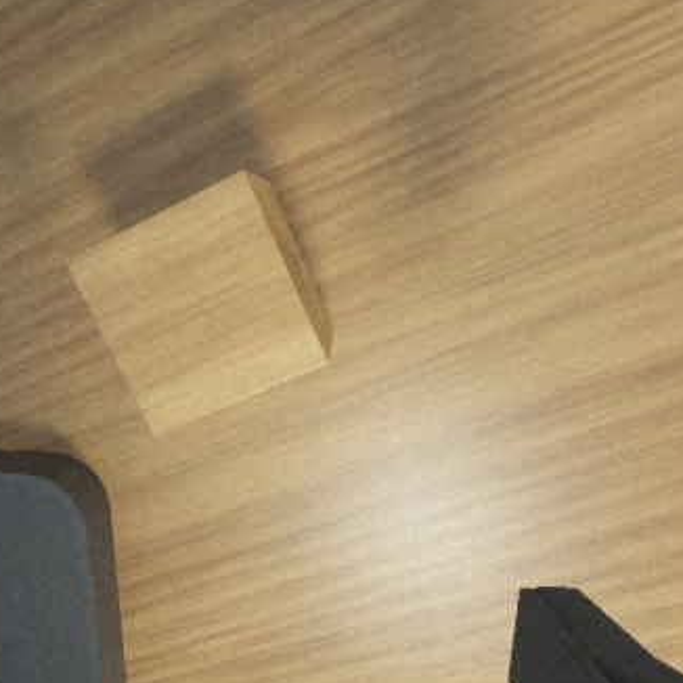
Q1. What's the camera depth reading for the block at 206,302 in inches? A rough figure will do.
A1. Estimated at 7 in.

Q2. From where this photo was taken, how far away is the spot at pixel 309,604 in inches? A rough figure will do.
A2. Somewhere near 10 in.

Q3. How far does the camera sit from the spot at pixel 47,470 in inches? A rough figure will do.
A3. The spot at pixel 47,470 sits about 9 in away.

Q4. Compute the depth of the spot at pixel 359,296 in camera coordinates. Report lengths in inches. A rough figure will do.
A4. Looks like 9 in.

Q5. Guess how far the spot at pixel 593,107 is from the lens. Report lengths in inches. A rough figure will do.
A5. Somewhere near 9 in.

